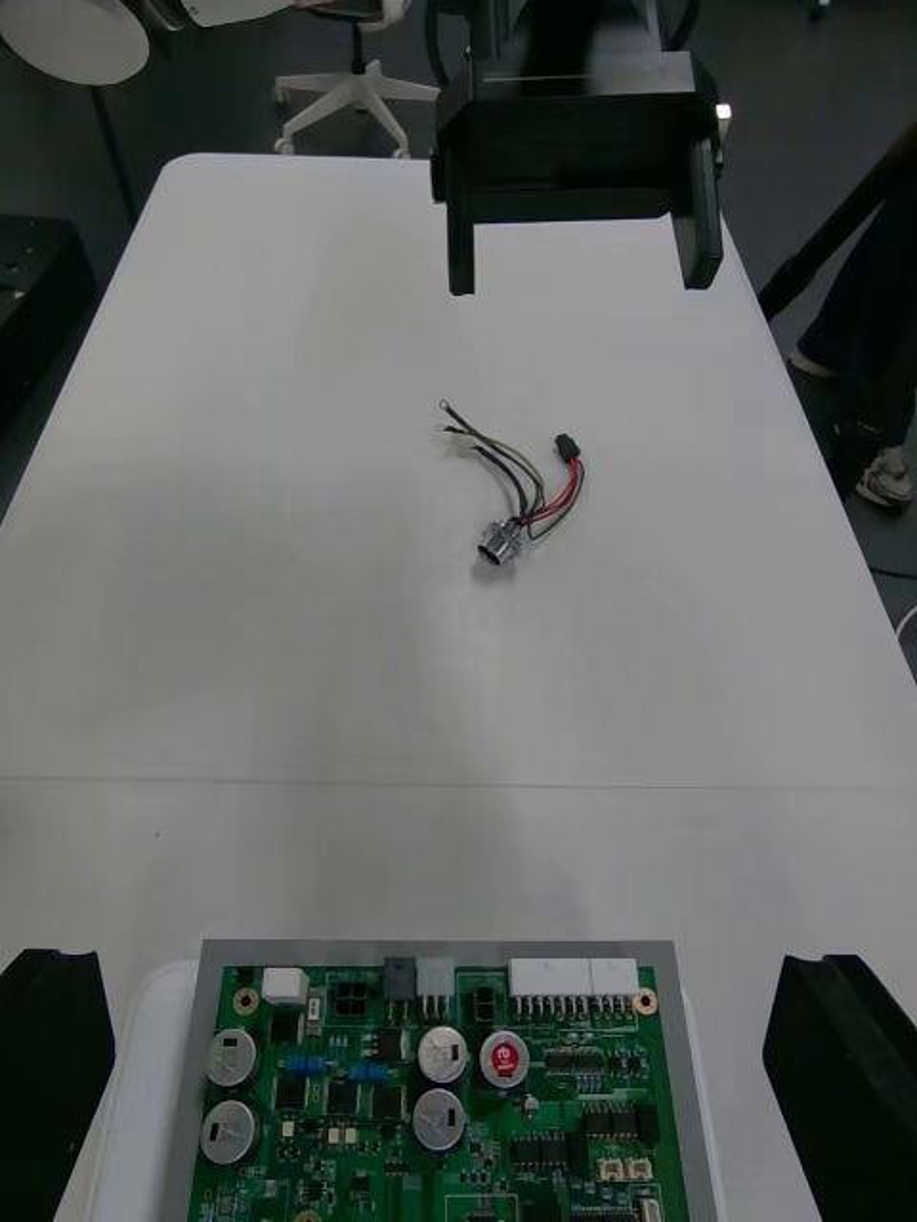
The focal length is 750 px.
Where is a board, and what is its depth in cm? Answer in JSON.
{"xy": [333, 1096], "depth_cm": 27.1}
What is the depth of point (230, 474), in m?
0.651
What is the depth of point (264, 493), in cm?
63.9
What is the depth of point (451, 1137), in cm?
26.0
